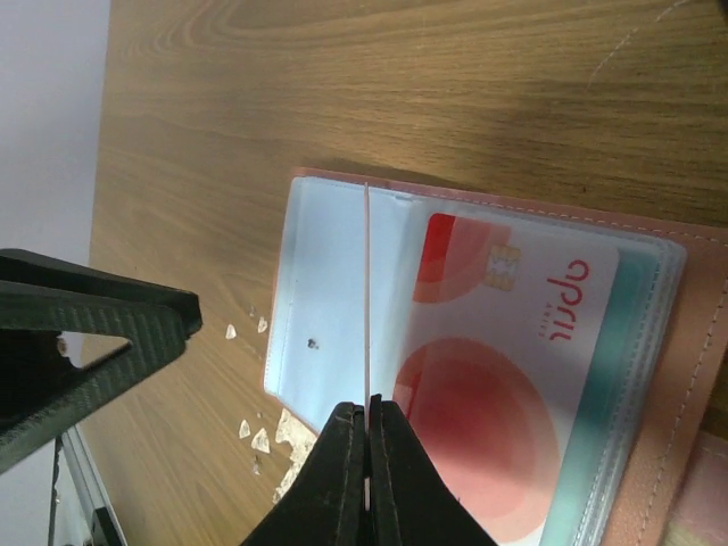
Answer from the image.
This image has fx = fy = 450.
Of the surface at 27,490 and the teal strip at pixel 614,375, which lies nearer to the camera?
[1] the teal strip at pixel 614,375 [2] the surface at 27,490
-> 1
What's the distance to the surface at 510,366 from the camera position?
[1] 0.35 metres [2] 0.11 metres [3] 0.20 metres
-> 2
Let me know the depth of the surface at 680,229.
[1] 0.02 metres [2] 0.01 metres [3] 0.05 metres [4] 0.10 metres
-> 4
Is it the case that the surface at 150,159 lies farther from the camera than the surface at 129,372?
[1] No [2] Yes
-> 2
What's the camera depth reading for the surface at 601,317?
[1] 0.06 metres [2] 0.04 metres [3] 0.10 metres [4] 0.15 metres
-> 3
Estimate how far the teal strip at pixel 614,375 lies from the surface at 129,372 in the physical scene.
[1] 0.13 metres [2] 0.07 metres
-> 1
